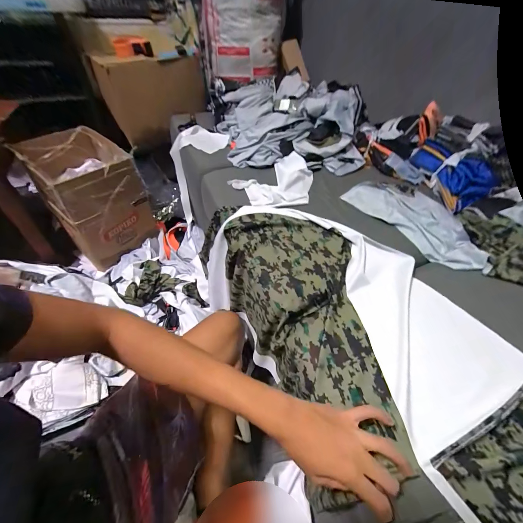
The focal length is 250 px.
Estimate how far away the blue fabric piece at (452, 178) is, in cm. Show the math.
Edge pixels: (427, 139), (477, 201)
Real size ~ 22.1 cm
Size in pixels = sqrt((477 - 427)**2 + (201 - 139)**2) = 80 px
Distance = focal length * real size / size in pixels = 250 * 22.1 / 80 = 69.1 cm
